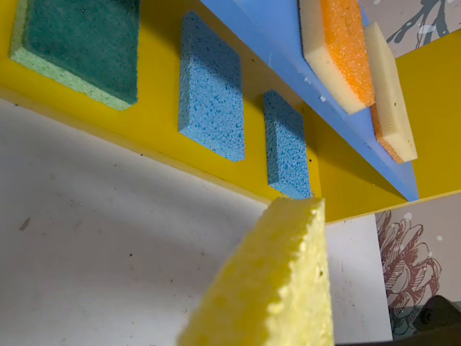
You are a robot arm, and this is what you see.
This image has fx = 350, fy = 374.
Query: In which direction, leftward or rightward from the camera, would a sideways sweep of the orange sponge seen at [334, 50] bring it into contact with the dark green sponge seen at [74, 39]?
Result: Leftward
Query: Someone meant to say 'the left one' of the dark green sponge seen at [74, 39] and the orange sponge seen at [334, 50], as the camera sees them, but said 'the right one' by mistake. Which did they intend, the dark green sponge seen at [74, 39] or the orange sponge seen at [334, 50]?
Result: The dark green sponge
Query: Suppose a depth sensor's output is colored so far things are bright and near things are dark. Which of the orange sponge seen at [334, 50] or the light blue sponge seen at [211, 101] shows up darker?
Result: The orange sponge
